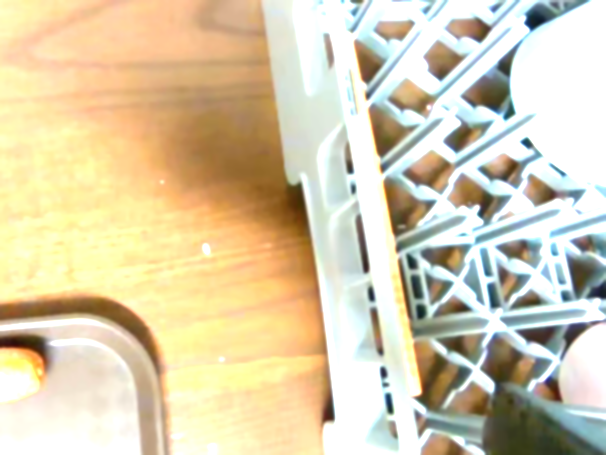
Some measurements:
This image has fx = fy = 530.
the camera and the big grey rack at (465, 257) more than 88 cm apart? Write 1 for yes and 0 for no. 0
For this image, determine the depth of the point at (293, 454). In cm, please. 32.2
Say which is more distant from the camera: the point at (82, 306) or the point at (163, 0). point at (163, 0)
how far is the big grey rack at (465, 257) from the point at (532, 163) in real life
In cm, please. 8.4
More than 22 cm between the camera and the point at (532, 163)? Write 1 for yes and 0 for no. 1
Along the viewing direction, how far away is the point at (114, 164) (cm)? 33.7
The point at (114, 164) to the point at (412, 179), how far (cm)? 20.1
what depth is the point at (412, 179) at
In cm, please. 37.9
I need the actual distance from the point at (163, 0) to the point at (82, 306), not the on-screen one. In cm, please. 22.5
